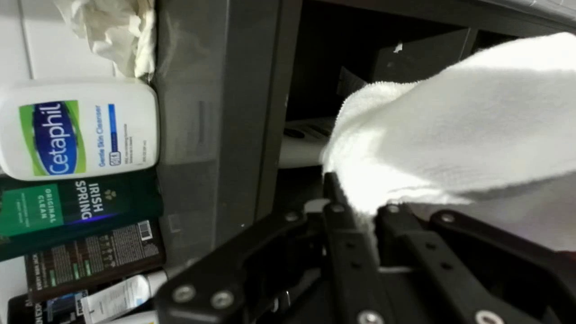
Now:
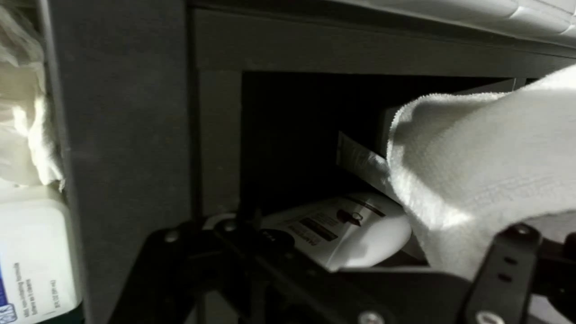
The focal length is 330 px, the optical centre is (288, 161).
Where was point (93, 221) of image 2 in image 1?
[230, 67]
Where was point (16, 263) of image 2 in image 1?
[125, 124]
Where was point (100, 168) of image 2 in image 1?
[237, 40]
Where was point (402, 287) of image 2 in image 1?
on the gripper
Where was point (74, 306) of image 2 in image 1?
[153, 163]
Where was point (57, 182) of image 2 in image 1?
[147, 74]
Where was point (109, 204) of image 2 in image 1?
[238, 60]
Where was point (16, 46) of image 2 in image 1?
out of view
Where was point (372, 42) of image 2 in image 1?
out of view
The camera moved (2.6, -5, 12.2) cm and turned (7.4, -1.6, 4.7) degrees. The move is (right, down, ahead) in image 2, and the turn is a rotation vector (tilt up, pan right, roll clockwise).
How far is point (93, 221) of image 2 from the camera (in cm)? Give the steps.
Same point in image 1: (230, 67)
Lens distortion: small
Corrected for the turn = (230, 67) rotated by (-7.4, 1.6, -4.7) degrees = (235, 116)
Disparity in x = 235 - 93 = 142 px
Pixels from centre = 235 - 288 = -53 px
Depth = (focal length · move right - pixels from centre · move ahead) / disparity = (330 · 2.6 - (-53) · 12.2) / 142 = (858 - (-646.6)) / 142 = 1504.6 / 142 = 10.6 cm
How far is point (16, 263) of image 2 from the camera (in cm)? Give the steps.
Same point in image 1: (125, 124)
Lens distortion: small
Corrected for the turn = (125, 124) rotated by (-7.4, 1.6, -4.7) degrees = (136, 180)
Disparity in x = 136 - 16 = 120 px
Pixels from centre = 136 - 288 = -152 px
Depth = (focal length · move right - pixels from centre · move ahead) / disparity = (330 · 2.6 - (-152) · 12.2) / 120 = (858 - (-1854.4)) / 120 = 2712.4 / 120 = 22.6 cm
